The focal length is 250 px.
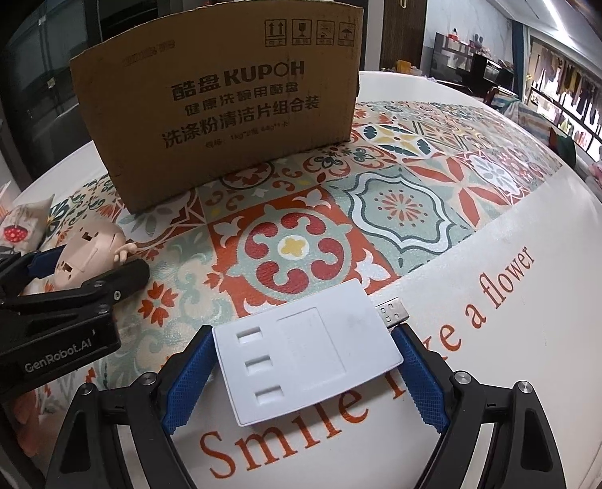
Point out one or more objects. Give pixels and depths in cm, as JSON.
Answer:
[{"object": "patterned tablecloth", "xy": [380, 201], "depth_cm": 18.2}]

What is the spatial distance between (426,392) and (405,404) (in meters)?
0.032

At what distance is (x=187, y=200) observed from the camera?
188 mm

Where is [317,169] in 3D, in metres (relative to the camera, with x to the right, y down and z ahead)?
(0.014, -0.066, 0.210)

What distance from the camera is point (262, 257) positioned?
0.149 meters

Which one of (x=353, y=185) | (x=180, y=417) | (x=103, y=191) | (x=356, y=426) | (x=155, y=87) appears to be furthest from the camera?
(x=103, y=191)

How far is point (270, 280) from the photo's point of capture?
138 millimetres

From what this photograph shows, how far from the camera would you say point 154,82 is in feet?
0.380

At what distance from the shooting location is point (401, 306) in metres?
0.113

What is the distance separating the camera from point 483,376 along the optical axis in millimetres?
93

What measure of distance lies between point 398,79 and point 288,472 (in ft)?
2.636

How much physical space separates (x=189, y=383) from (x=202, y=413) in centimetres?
3.0

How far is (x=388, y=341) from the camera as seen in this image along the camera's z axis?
9.7cm

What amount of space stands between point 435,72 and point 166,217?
3.547 meters

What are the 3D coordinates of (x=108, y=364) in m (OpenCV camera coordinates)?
(-0.115, 0.068, 0.099)

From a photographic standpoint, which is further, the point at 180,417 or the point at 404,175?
the point at 404,175

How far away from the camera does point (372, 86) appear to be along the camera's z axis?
1.493 ft

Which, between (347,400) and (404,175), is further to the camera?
(404,175)
